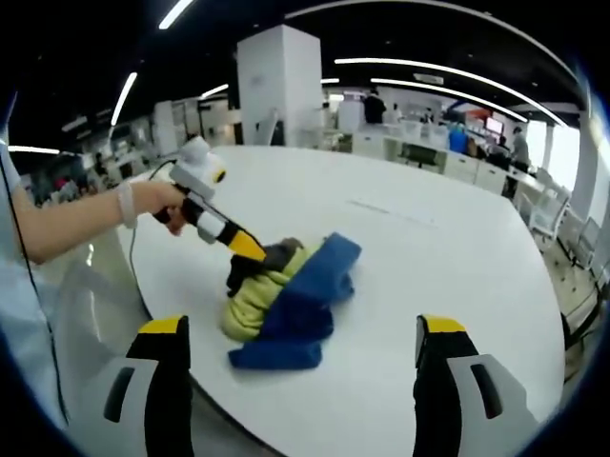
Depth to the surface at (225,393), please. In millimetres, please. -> 176 mm.
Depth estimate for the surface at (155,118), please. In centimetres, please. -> 484.2 cm.
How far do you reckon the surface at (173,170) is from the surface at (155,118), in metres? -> 7.651 m.
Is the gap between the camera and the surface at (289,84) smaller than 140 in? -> Yes.
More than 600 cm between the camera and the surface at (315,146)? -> No.
